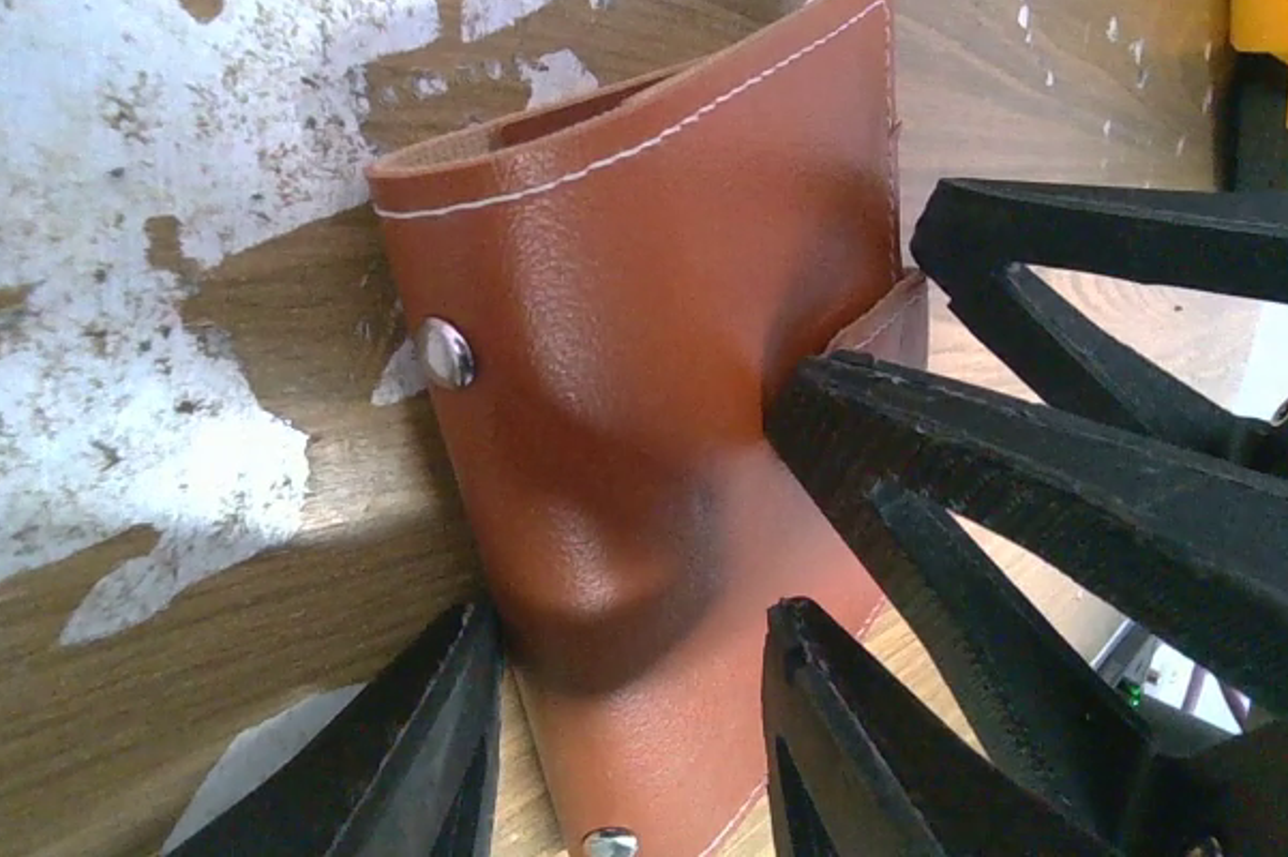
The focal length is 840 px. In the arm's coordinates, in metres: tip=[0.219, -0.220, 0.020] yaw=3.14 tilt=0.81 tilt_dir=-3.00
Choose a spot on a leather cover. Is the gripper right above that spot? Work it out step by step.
Leather cover: at (637, 247)
Going straight down, the gripper lands at: (629, 653)
Error right in the picture ≈ -0.003 m
Error up in the picture ≈ 0.048 m
Picture right, in the arm's axes = (cos(yaw), sin(yaw)) = (cos(3.14), sin(3.14)) = (-1.000, 0.002)
Picture up, in the arm's axes = (-sin(yaw), cos(yaw)) = (-0.002, -1.000)
Move = error right × picture right + error up × picture up = -0.003 × (-1.000, 0.002) + 0.048 × (-0.002, -1.000) = (0.003, -0.048) m
New position = tip + move = (0.219, -0.220) + (0.003, -0.048) = (0.222, -0.268) m
Distance to move = √(0.003² + (-0.048)²) = 0.048 m
Lined up (within 0.02 m)? 0.048 ≥ 0.02, so no
